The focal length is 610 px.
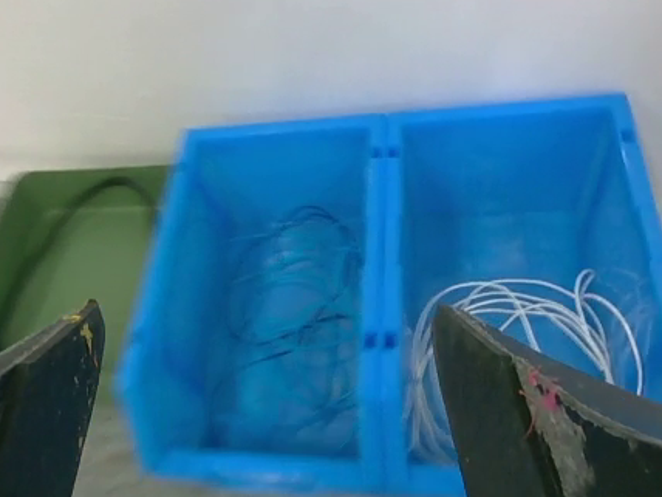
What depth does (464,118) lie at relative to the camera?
1.358ft

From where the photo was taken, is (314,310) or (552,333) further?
(314,310)

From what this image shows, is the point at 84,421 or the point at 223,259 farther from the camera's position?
the point at 223,259

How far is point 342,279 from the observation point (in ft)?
1.581

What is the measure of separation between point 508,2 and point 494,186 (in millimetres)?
141

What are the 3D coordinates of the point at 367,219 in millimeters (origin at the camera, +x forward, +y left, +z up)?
(380, -22, 18)

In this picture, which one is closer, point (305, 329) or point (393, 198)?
point (393, 198)

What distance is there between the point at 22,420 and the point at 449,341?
91mm

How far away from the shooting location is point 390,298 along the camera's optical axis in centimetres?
34.7

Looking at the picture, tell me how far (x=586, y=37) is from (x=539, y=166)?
0.096 meters

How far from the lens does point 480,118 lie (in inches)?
16.25

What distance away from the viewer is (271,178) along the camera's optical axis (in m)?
0.471

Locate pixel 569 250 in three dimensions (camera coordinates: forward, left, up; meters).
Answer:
(0.465, -0.176, -0.001)

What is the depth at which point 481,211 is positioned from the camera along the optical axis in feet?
1.599

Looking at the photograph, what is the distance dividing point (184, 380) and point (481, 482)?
31.4 cm

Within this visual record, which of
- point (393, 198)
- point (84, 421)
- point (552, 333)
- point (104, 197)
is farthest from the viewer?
point (104, 197)

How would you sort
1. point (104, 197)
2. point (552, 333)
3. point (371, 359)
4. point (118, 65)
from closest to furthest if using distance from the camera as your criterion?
point (371, 359) < point (552, 333) < point (118, 65) < point (104, 197)

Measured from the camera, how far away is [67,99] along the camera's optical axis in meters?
0.508

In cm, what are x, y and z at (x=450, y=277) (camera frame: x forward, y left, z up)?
(46.8, -9.0, -2.2)

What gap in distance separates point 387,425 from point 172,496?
7.26 inches

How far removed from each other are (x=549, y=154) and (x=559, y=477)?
376 millimetres

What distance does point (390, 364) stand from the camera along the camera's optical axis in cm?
32.5

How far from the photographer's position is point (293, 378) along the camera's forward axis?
44.4 centimetres
